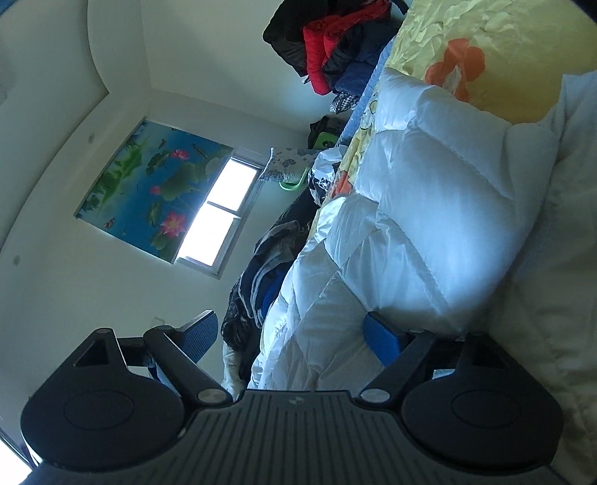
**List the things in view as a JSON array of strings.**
["white quilted comforter", "yellow floral bedding", "piled clothes", "window", "lotus-pattern blind or hanging", "white walls", "ceiling", "black gripper with blue pads"]

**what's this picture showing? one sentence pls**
A tilted wrist-cam view of a bedroom, with a black gripper in front of a white quilted comforter, heaps of clothes, and a window on the far side.

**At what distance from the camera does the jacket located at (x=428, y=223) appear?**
10 cm

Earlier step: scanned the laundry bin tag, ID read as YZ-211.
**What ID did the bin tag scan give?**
YZ-211

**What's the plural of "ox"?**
oxen

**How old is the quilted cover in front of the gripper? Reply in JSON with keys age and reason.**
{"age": null, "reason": "can't tell the age from a photo"}

